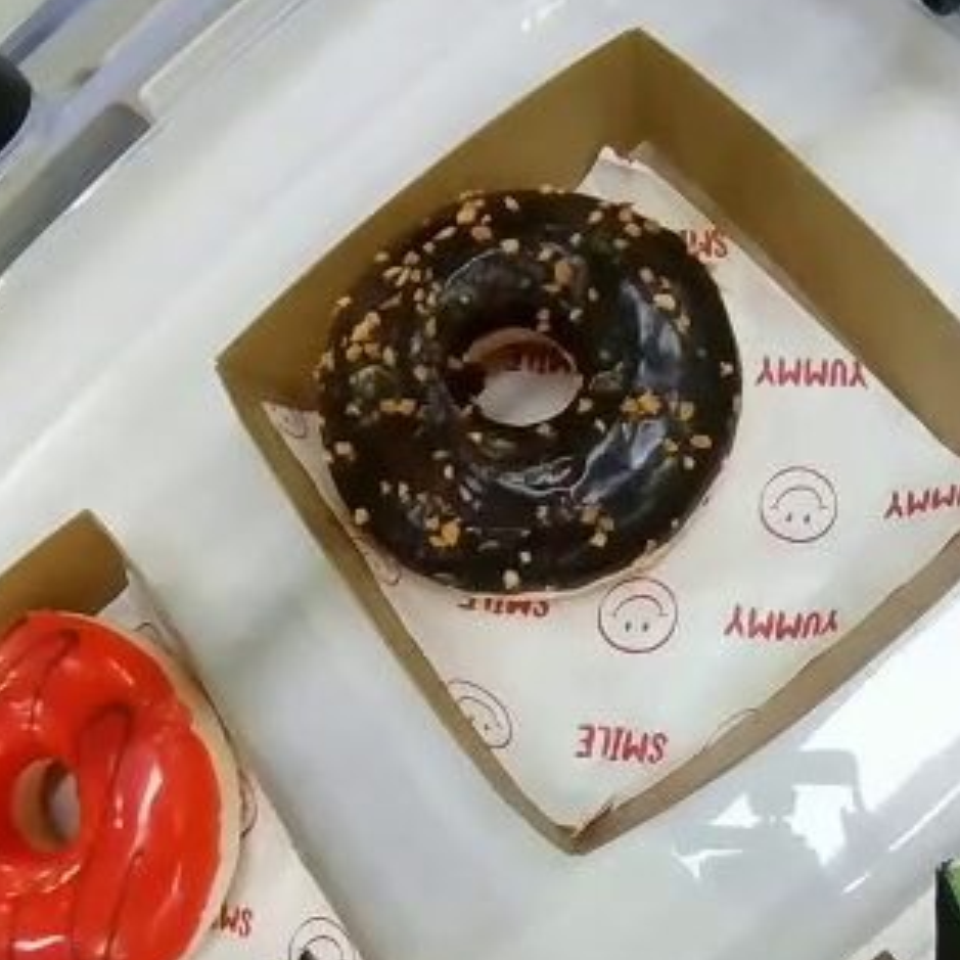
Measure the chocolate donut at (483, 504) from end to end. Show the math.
Actual size ≈ 8.9 cm
Edges: (320, 389), (740, 389)
Size in the image = 740 - 320 = 420 px
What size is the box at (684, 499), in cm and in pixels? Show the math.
Actual size ≈ 14.6 cm
Edges: (424, 174), (836, 689)
Size in the image = √((836 - 424)² + (689 - 174)²) = 660 px
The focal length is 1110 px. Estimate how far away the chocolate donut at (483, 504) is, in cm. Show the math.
Distance from the camera = focal length · actual size / size in the image = 1110 · 8.9 / 420 = 23.5 cm
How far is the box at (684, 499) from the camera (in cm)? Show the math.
Distance from the camera = focal length · actual size / size in the image = 1110 · 14.6 / 660 = 24.6 cm
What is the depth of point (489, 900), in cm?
24.2
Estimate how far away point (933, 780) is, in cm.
22.6
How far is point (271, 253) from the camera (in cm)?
28.1
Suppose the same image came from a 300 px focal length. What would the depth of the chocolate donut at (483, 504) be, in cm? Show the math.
Distance from the camera = focal length · actual size / size in the image = 300 · 8.9 / 420 = 6.4 cm
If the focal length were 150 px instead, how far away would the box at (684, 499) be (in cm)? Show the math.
Distance from the camera = focal length · actual size / size in the image = 150 · 14.6 / 660 = 3.3 cm
